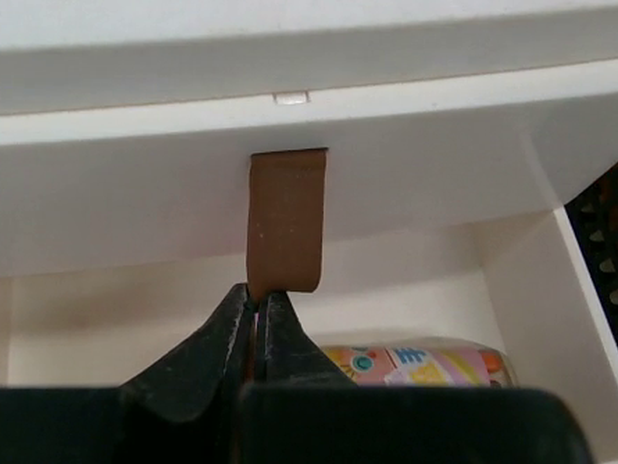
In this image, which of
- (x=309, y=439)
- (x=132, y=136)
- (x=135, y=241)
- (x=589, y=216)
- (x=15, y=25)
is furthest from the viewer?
(x=589, y=216)

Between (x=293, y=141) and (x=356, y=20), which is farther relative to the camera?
(x=293, y=141)

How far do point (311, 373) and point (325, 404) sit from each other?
0.055 metres

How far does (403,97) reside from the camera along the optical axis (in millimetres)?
141

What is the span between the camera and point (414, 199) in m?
0.186

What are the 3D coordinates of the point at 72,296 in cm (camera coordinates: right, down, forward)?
(-14.4, 3.9, 32.3)

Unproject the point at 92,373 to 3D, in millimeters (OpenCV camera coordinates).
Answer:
(-127, 82, 310)

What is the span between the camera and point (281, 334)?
10.6cm

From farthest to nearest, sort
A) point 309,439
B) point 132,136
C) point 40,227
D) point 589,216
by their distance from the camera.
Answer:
point 589,216 → point 40,227 → point 132,136 → point 309,439

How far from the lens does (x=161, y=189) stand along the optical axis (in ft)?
0.502

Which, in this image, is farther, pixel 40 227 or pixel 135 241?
pixel 135 241

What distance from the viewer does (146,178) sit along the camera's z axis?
0.481 ft

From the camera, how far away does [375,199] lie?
0.180 metres

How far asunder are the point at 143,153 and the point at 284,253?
45 millimetres

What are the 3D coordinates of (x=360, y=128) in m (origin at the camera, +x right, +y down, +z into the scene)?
(0.013, -0.027, 0.142)

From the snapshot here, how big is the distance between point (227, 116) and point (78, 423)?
0.360 feet

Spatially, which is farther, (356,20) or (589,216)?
(589,216)

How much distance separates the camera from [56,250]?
0.555ft

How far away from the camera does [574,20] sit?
0.131 metres

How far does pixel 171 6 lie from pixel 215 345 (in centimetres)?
7.1

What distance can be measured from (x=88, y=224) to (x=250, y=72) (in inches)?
2.81

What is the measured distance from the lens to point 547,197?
21.0cm

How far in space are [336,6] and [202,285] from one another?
0.777ft
